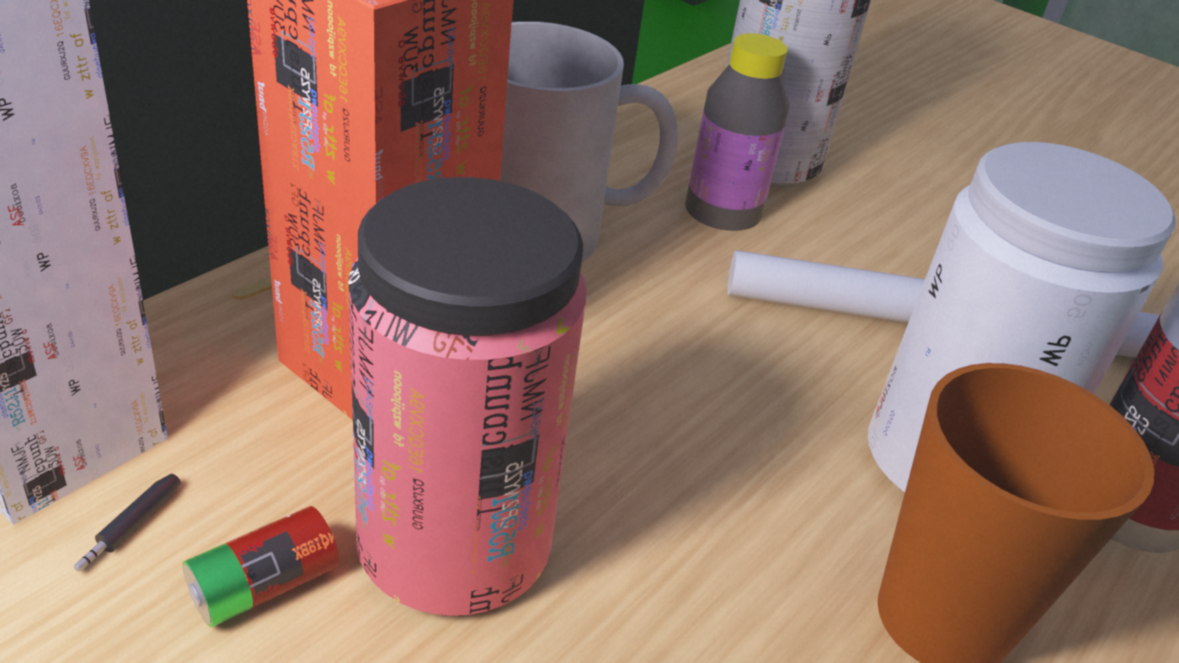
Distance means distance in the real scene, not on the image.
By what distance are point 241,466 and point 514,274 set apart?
194 mm

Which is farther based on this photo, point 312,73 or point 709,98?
point 709,98

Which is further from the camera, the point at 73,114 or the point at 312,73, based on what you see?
the point at 312,73

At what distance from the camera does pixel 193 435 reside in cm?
46.5

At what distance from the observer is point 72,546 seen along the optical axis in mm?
413

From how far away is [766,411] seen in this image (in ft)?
1.708

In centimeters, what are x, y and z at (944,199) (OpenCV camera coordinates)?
(23.2, -8.6, 70.3)

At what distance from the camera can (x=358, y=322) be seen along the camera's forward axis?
1.106 ft

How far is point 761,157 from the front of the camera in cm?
61.5

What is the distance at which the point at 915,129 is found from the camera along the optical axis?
2.560 feet

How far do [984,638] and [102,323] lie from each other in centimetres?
34.7

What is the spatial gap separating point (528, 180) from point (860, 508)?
230 millimetres

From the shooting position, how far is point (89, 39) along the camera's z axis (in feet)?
1.136

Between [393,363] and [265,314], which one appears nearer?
[393,363]

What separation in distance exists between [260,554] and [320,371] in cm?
11.3

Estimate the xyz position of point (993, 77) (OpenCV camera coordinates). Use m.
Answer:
(0.327, -0.205, 0.870)

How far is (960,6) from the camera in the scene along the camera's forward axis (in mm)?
991
